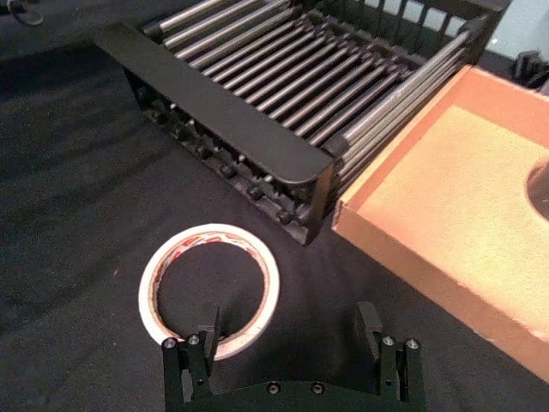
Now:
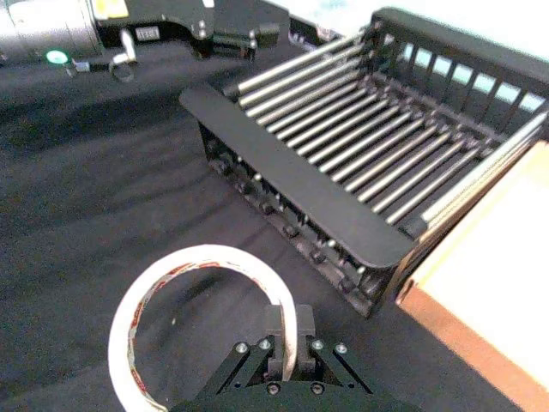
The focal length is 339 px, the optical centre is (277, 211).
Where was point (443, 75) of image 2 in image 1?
[374, 7]
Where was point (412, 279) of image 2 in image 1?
[341, 200]
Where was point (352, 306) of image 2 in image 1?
[291, 236]
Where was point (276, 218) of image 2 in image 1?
[214, 161]
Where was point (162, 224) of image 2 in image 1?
[97, 178]
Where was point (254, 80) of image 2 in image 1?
[178, 17]
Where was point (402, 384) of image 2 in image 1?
[339, 301]
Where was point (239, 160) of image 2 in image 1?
[172, 106]
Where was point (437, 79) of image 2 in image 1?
[369, 11]
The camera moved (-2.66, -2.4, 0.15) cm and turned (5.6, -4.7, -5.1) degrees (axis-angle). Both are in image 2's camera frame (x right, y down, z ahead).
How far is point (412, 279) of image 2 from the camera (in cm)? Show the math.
Match in image 1: (341, 200)
Lens distortion: small
Without the rotation = (341, 200) rotated by (-5.6, 4.7, 5.1) degrees = (370, 240)
Shift in x = 370 − 412 = -42 px
Pixels from centre = 370 − 277 = 93 px
Depth = (focal length × move right − pixels from centre × move ahead) / shift = (339 × (-2.66) − 93 × 0.15) / (-42) = (-901.74 − 13.95) / (-42) = -915.69 / (-42) = 21.8 cm
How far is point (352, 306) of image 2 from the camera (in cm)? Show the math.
Match in image 1: (291, 236)
Lens distortion: small
Without the rotation = (291, 236) rotated by (-5.6, 4.7, 5.1) degrees = (316, 272)
Shift in x = 316 − 352 = -36 px
Pixels from centre = 316 − 277 = 39 px
Depth = (focal length × move right − pixels from centre × move ahead) / shift = (339 × (-2.66) − 39 × 0.15) / (-36) = (-901.74 − 5.85) / (-36) = -907.59 / (-36) = 25.2 cm
